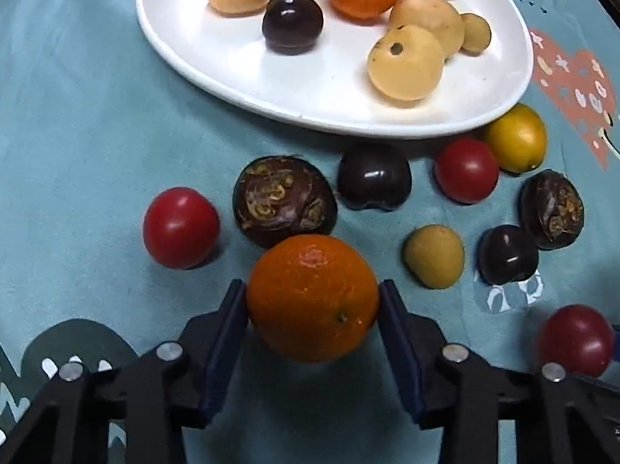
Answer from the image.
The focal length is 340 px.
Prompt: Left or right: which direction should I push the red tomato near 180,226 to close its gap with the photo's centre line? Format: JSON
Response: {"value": "right"}

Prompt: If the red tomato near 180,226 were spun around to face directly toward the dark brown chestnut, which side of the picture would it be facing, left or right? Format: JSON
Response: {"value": "right"}

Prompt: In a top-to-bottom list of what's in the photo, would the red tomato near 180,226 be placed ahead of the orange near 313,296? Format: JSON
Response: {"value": "yes"}

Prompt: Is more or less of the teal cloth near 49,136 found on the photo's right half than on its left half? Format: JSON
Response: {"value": "less"}

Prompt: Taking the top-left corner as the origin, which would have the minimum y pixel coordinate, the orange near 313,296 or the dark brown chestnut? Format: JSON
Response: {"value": "the dark brown chestnut"}

